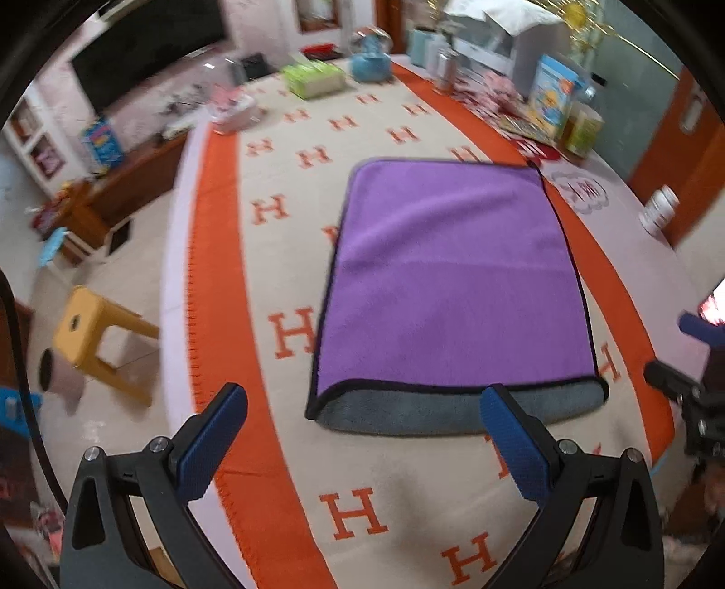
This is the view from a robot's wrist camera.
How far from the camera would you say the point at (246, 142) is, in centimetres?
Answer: roughly 41.3 cm
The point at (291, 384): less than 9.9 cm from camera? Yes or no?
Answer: no
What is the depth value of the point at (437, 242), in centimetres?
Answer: roughly 28.4 cm
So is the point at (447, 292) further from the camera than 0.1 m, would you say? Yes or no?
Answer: yes
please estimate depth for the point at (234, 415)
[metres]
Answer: roughly 0.096 m
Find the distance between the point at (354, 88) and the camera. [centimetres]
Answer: roughly 49.2 cm
